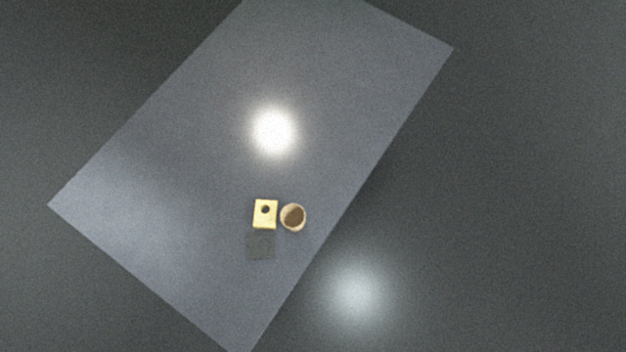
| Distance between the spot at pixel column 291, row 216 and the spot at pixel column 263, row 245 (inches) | 5 |
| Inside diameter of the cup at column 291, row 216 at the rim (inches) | 3 |
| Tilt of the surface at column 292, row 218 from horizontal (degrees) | 1 |
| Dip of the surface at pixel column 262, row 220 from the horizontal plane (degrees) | 2 |
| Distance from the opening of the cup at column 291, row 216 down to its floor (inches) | 3 |
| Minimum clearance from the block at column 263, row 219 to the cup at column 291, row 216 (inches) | 1 |
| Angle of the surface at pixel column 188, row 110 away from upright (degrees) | 90 |
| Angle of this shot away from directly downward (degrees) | 19 |
